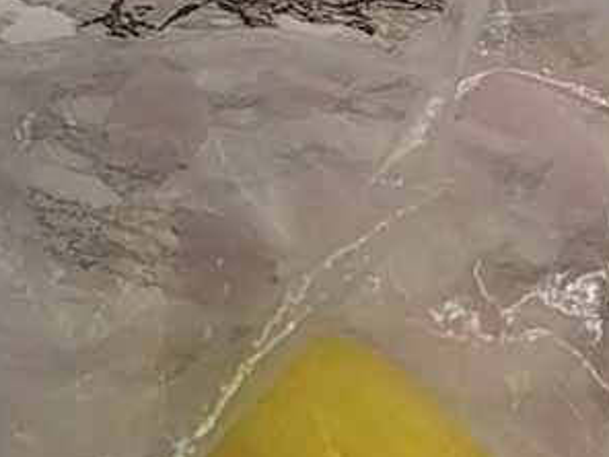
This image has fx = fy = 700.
1. is the camera less than 30 centimeters away from the spot at (62, 453)
Yes
2. What's the camera depth reading for the spot at (256, 213)?
18.2 centimeters
3. From the camera, how far is the spot at (165, 147)?
18.0 centimeters
4. Check if the spot at (208, 299) is closer to camera than the spot at (274, 97).
Yes
5. If I drew a straight line from the spot at (311, 297) to the spot at (274, 97), how long would it be?
6.0 centimeters
6. If I'm looking through this camera, how far away is the spot at (40, 237)?
15.9 centimeters
7. how far away is the spot at (208, 299) from the spot at (62, 453)
5.1 centimeters
8. Would you say the spot at (311, 297) sits under 30 centimeters away from the camera?
Yes
